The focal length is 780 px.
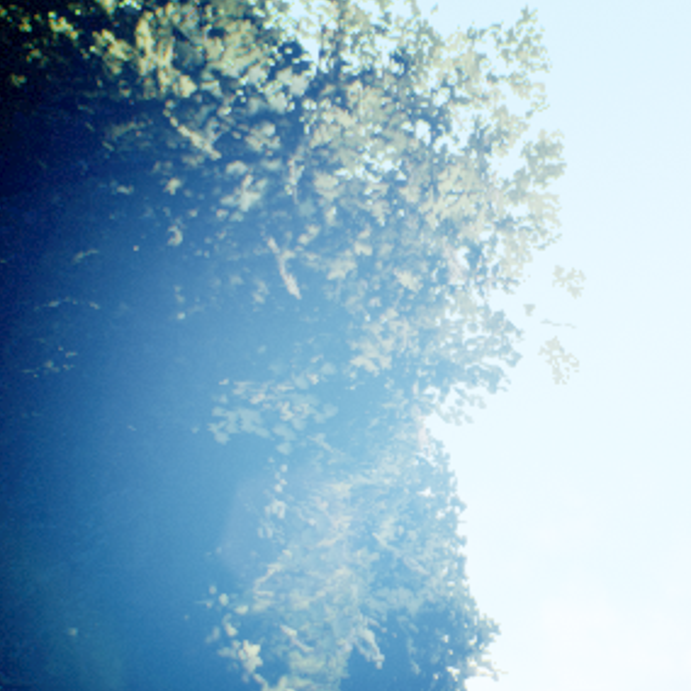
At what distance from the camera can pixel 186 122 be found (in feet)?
35.5

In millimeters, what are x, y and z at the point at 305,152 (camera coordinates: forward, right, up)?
(12476, -470, 2807)

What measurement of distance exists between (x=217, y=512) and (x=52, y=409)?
3772 millimetres

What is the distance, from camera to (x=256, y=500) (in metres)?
15.9

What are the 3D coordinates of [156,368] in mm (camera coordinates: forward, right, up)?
(14614, -3148, -513)

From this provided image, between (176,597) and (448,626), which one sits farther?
(448,626)

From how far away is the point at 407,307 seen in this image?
1600 centimetres

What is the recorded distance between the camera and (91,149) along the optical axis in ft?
37.8

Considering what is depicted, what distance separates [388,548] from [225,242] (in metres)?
18.5

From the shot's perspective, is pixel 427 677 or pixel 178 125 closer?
pixel 178 125

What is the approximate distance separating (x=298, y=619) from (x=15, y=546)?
5.50m

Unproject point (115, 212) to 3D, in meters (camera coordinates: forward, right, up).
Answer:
(12.82, -3.24, 1.85)

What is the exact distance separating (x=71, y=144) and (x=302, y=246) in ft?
11.2

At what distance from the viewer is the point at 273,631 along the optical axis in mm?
17011

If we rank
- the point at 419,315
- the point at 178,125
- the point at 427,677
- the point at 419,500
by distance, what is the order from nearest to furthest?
1. the point at 178,125
2. the point at 419,315
3. the point at 419,500
4. the point at 427,677

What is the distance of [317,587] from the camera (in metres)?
17.3

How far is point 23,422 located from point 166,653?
5310 millimetres

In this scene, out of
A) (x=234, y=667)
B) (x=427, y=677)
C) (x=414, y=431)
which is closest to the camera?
(x=234, y=667)

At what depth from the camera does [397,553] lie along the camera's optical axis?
27.2 metres

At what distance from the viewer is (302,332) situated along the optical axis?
13011 mm

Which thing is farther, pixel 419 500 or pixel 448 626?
pixel 448 626

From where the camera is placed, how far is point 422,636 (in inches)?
1197

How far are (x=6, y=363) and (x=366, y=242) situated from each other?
843cm
